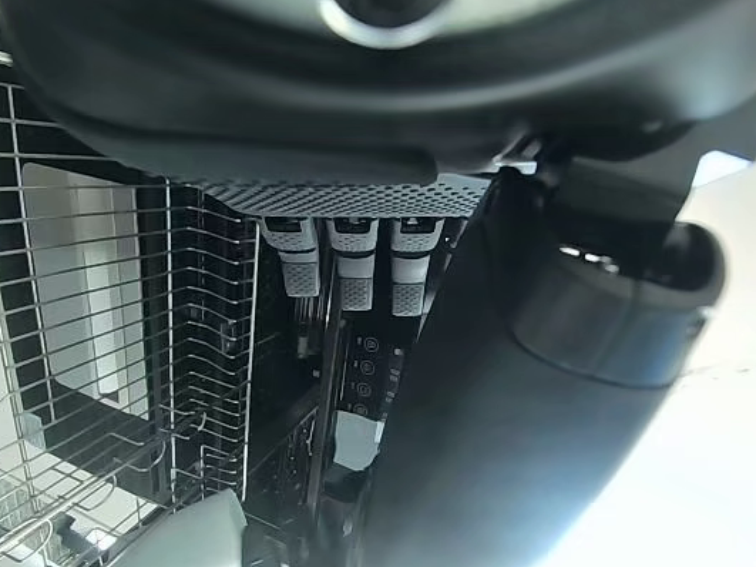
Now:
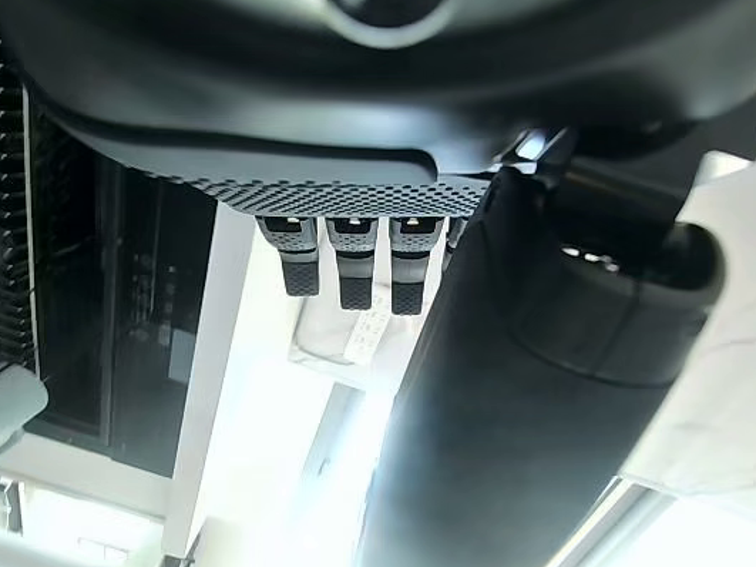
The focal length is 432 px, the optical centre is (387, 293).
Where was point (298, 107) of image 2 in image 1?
moved
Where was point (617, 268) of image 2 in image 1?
on the gripper
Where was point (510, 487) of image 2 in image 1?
moved
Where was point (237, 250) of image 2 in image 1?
hidden
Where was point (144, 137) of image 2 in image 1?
on the gripper
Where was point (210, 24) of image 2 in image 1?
on the gripper
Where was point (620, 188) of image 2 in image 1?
on the gripper
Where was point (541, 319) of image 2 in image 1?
on the gripper
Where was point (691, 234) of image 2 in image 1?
on the gripper
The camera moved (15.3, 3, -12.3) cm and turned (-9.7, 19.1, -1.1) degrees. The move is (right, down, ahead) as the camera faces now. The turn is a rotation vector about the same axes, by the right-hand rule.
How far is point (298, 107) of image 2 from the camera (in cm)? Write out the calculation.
Same point in image 1: it moved, so can't triangulate
Estimated depth ~ 5.7 cm
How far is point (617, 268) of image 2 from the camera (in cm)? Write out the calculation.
Same point in image 1: it moves with the camera, so can't triangulate
Estimated depth ~ 5.9 cm
